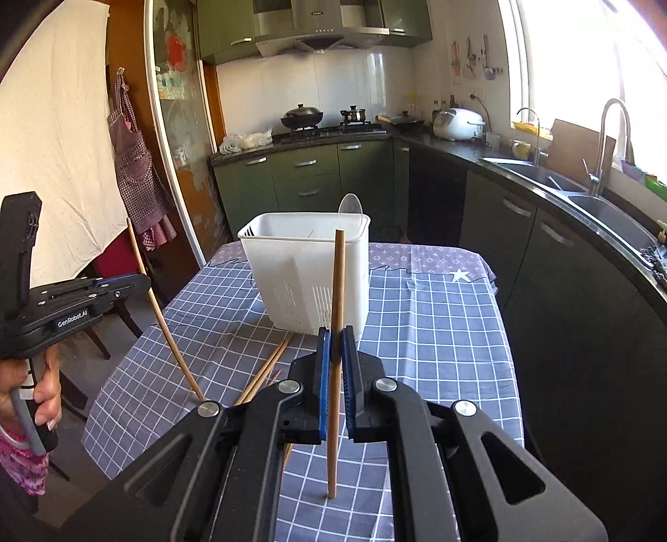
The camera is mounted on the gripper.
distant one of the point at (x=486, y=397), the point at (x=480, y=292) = point at (x=480, y=292)
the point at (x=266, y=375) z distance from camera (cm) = 30.1
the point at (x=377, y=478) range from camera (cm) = 18.9
